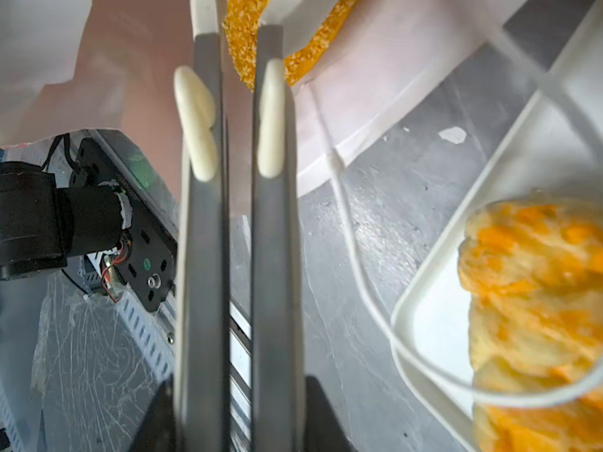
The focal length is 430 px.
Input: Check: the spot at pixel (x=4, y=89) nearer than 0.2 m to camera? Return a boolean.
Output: true
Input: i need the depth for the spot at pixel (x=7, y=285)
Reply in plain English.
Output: The distance from the camera to the spot at pixel (x=7, y=285) is 0.629 m.
